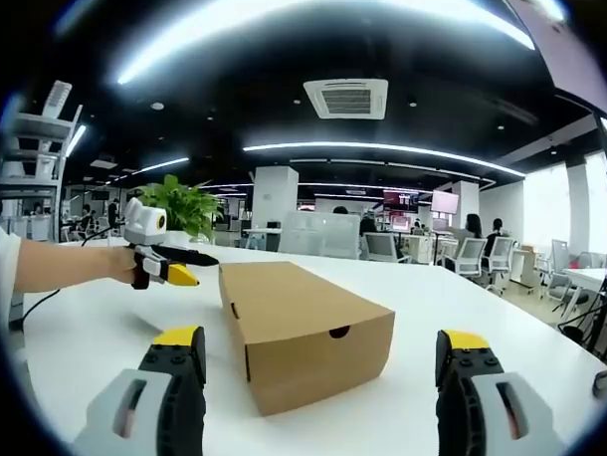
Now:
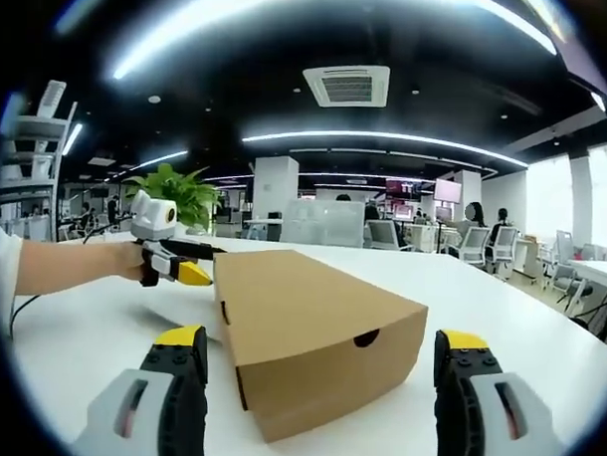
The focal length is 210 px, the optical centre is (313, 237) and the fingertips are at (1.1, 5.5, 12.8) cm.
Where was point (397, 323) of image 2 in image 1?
[365, 322]
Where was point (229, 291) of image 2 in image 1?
[236, 295]
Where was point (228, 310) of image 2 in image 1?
[237, 308]
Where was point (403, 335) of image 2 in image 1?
[374, 333]
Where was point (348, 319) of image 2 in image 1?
[330, 319]
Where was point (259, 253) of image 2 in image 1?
[259, 264]
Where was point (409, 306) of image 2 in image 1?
[380, 311]
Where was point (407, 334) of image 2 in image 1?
[378, 333]
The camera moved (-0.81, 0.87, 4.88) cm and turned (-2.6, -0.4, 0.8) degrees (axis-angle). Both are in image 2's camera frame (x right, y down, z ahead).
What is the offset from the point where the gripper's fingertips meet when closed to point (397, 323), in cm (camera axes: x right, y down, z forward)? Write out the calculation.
Same point in image 1: (365, 322)
Lens distortion: too large to triangulate
Depth ≈ 13.4 cm
Right of the camera ≈ 6.0 cm
Down from the camera ≈ 6.2 cm
Offset = (right, down, depth) - fingertips = (6.0, 6.2, 13.4) - (1.1, 5.5, 12.8) = (4.9, 0.7, 0.6) cm
Would the fingertips close on that exact spot? maybe
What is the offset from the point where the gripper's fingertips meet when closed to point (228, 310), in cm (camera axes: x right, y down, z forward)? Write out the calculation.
Same point in image 1: (237, 308)
Lens distortion: small
Without the rotation = (237, 308) rotated by (2.6, 0.4, -0.8) degrees = (241, 298)
Parallax in x = 241 - 228 = 13 px
Pixels from centre = 241 - 313 = -72 px
Depth = (focal length · move right - pixels from centre · move ahead) / parallax = (210 · (-0.81) - (-72) · 4.88) / 13 = (-170.1 - (-351.36)) / 13 = 181.26 / 13 = 13.9 cm
Right of the camera ≈ -6.3 cm
Down from the camera ≈ 5.4 cm
Offset = (right, down, depth) - fingertips = (-6.3, 5.4, 13.9) - (1.1, 5.5, 12.8) = (-7.4, -0.1, 1.1) cm
Would the fingertips close on that exact spot? no
